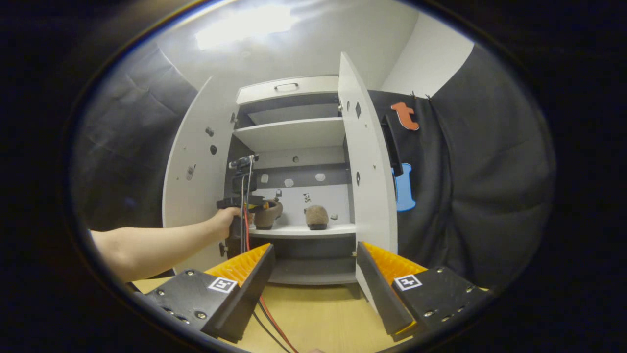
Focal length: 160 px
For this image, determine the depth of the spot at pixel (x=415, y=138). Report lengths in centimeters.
85.7 cm.
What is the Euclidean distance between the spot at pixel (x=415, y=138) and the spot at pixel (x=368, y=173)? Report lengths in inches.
33.0 in.
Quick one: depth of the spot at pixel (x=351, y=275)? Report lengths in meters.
0.415 m.
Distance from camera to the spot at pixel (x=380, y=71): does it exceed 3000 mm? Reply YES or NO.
NO.
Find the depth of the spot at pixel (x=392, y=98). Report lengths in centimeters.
92.4 cm.
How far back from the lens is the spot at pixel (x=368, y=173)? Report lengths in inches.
12.3 in.
